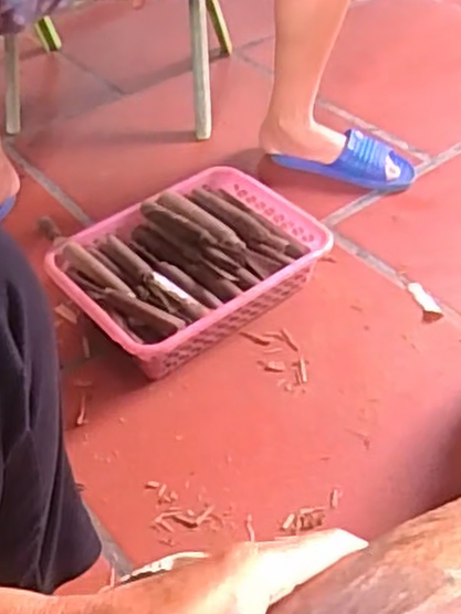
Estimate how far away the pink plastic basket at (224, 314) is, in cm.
97.6
